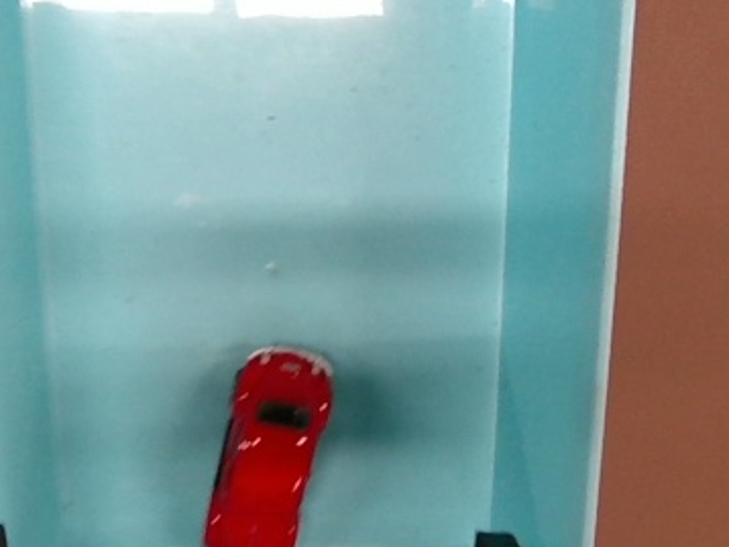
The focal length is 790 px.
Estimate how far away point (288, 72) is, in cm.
36.2
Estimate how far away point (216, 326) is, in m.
0.384
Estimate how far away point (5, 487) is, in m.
0.337
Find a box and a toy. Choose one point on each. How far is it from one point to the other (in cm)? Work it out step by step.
Box: at (565, 181), depth ~ 31.3 cm
Toy: at (271, 456), depth ~ 34.1 cm
Difference in the image plane ~ 16.5 cm
Depth difference = 34.1 - 31.3 = 2.8 cm
Straight-line distance = sqrt(difference in the image plane**2 + depth difference**2) = sqrt(16.5**2 + 2.8**2) = 16.7 cm
